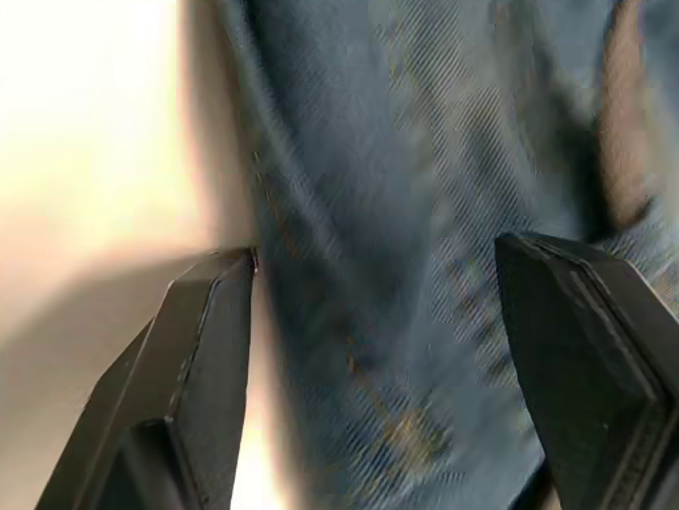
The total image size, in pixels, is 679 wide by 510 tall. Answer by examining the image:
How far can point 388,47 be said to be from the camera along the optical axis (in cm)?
11.0

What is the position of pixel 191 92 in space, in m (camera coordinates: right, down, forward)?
(-0.026, -0.028, 0.090)

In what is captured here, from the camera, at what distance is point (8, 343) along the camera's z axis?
0.253 feet

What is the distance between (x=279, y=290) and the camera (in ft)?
0.321

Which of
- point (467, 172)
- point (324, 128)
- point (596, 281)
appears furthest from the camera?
point (467, 172)

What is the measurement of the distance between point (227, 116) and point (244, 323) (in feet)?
0.121

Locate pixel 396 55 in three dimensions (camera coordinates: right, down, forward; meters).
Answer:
(0.012, -0.043, 0.111)

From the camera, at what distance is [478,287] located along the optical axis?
0.395 ft

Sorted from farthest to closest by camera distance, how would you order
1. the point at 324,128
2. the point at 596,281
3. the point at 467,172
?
the point at 467,172 > the point at 324,128 > the point at 596,281

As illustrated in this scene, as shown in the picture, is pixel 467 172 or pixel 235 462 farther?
pixel 467 172

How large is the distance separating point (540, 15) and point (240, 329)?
0.393ft

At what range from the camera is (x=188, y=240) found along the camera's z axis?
0.093m

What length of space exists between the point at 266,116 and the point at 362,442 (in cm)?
6.2

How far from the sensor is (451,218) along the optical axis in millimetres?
118

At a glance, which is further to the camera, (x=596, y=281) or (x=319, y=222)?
(x=319, y=222)

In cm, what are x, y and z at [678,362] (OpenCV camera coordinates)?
(4.0, 1.3, 6.0)

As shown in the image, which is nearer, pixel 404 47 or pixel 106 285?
pixel 106 285

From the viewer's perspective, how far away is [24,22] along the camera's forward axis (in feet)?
0.248

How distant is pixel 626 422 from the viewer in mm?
61

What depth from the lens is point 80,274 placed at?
0.271 feet

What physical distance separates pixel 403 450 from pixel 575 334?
0.155ft

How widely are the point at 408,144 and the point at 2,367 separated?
82 millimetres

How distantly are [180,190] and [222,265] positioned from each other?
16 millimetres
